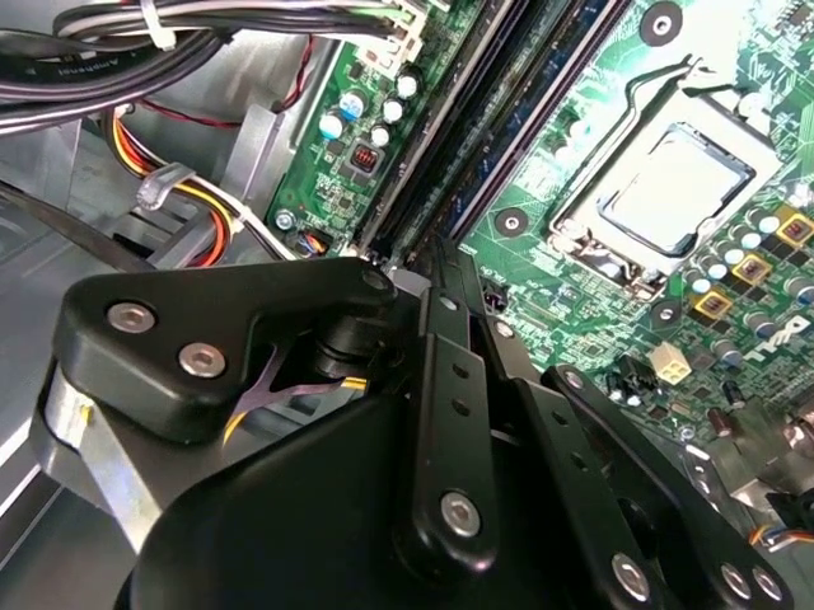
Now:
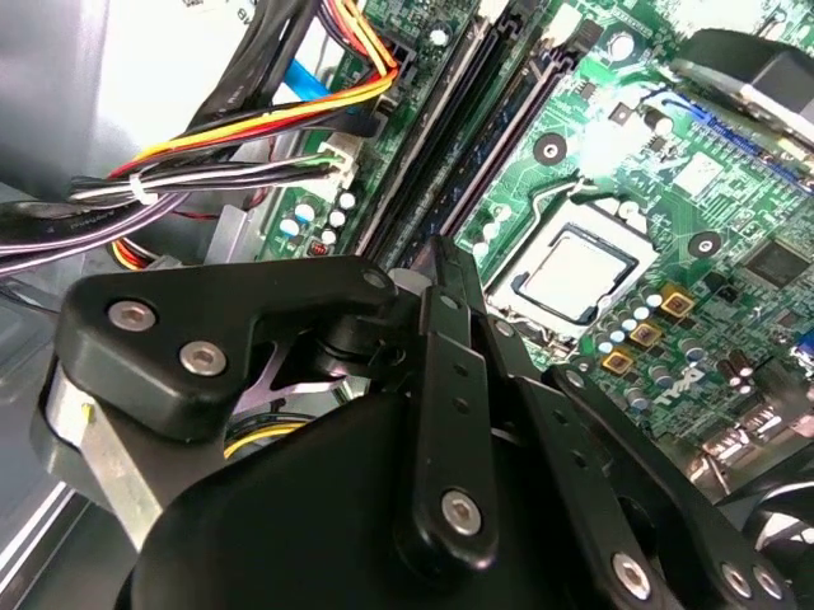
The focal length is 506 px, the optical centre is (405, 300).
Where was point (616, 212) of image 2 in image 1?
[735, 109]
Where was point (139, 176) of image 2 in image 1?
[153, 1]
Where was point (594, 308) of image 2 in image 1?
[693, 235]
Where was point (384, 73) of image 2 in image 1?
out of view
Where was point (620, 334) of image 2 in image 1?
[721, 268]
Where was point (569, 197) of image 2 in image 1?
[679, 88]
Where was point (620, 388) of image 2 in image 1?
[706, 340]
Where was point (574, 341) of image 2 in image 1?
[662, 278]
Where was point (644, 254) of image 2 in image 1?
[763, 165]
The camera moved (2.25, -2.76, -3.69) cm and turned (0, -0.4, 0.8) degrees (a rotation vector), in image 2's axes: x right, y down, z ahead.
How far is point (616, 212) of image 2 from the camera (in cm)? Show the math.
In image 1: (735, 109)
Lens distortion: small
With the camera's turn undone = (735, 109) rotated by (0, 0.4, -0.8) degrees = (737, 103)
Parallax in x = 737 - 616 = 121 px
Pixels from centre = 737 - 405 = 332 px
Depth = (focal length * move right - pixels from centre * move ahead) / parallax = (506 * 2.25 - 332 * (-3.69)) / 121 = (1138.5 - (-1225.08)) / 121 = 2363.58 / 121 = 19.5 cm
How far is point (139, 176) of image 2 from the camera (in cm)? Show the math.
In image 1: (153, 1)
Lens distortion: small
With the camera's turn undone = (153, 1) rotated by (0, 0.4, -0.8) degrees = (153, 6)
Parallax in y = 6 - 176 = -170 px
Pixels from centre = 6 - 300 = -294 px
Depth = (focal length * move down - pixels from centre * move ahead) / parallax = (506 * (-2.76) - (-294) * (-3.69)) / (-170) = (-1396.56 - 1084.86) / (-170) = -2481.42 / (-170) = 14.6 cm
